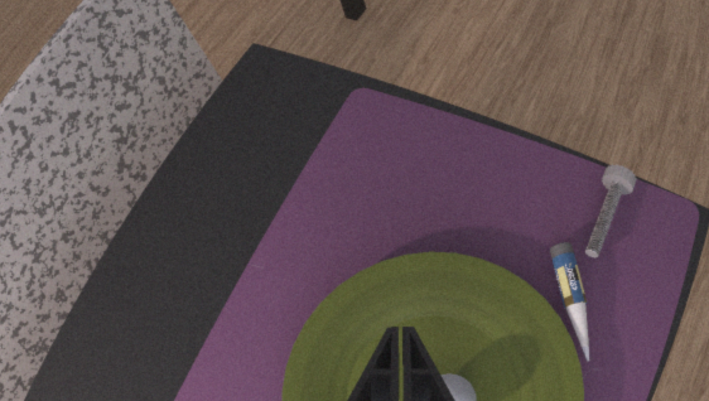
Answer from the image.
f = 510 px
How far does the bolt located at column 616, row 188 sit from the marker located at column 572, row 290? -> About 0.099 meters.
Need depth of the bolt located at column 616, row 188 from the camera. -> Depth: 0.389 meters.
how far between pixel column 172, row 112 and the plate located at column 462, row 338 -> Approximately 0.532 meters.
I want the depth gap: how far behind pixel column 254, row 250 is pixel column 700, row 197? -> Depth difference is 0.709 meters.
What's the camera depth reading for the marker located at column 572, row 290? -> The camera is 0.362 meters from the marker located at column 572, row 290.
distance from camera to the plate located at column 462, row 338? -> I'd estimate 0.380 meters.
